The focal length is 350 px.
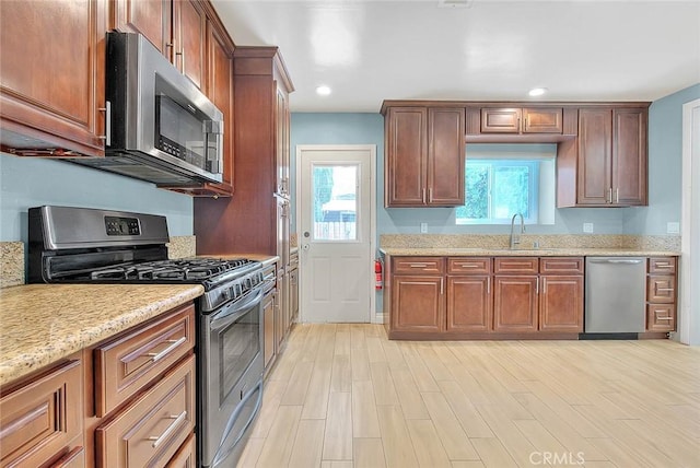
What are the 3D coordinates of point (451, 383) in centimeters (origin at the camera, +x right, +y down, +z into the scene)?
(75, 110, 255)

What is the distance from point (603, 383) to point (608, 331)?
1215 mm

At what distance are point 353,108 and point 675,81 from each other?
122 inches

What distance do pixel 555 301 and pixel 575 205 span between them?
1.11m

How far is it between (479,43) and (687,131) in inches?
97.7

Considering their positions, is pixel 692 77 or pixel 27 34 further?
pixel 692 77

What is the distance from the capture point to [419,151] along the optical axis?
12.3 ft

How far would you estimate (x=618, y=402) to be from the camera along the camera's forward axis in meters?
2.24

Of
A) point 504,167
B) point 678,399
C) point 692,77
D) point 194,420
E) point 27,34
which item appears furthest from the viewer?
point 504,167

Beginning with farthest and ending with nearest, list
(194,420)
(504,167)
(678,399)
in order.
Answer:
(504,167)
(678,399)
(194,420)

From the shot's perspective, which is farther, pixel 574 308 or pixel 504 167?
pixel 504 167

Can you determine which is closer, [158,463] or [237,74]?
[158,463]

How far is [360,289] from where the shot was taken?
4184 mm

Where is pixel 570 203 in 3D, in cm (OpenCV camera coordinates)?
(245, -33, 384)

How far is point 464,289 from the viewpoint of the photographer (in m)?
3.49

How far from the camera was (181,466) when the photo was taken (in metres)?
1.19

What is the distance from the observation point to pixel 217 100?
2357 millimetres

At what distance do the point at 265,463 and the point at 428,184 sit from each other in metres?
2.94

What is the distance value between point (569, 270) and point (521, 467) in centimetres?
244

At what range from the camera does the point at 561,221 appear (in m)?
4.09

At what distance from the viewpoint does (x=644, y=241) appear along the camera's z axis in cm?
382

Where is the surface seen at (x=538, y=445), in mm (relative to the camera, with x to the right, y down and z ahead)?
(986, 1106, 1807)

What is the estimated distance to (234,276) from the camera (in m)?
1.68
